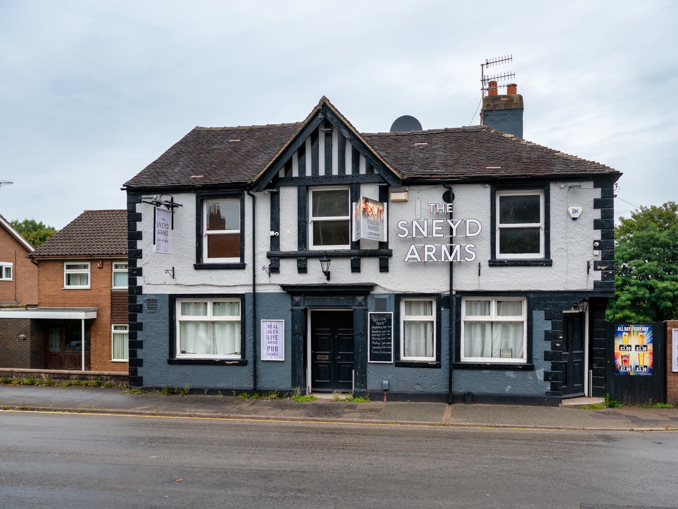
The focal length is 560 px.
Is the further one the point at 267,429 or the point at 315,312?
the point at 315,312

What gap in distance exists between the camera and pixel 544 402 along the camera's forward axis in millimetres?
13500

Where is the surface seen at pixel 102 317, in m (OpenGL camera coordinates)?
(-10.30, -2.75, -24.67)

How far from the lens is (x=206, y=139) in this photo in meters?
17.9

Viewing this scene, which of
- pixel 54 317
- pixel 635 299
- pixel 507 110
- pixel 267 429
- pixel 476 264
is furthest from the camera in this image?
pixel 635 299

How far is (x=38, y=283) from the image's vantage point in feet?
82.0

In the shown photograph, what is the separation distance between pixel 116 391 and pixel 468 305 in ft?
33.0

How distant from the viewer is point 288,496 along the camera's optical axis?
718 cm

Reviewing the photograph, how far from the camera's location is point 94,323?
24.8 m

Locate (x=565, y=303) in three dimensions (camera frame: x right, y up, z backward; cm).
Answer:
(552, -120, -1349)

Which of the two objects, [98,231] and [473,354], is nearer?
[473,354]

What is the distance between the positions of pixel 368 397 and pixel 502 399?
334cm

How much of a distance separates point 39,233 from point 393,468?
6430 centimetres

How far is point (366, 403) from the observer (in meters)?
14.0

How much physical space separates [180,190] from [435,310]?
765 cm

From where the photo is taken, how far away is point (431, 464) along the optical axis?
28.6 feet

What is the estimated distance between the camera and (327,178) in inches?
578

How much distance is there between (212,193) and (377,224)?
4715mm

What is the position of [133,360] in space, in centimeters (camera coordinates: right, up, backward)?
(-570, -295, -1575)

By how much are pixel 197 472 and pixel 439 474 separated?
140 inches

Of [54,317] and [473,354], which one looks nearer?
[473,354]

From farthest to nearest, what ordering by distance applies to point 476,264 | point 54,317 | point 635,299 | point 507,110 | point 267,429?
point 635,299 → point 54,317 → point 507,110 → point 476,264 → point 267,429

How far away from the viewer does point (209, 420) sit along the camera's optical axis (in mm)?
12503
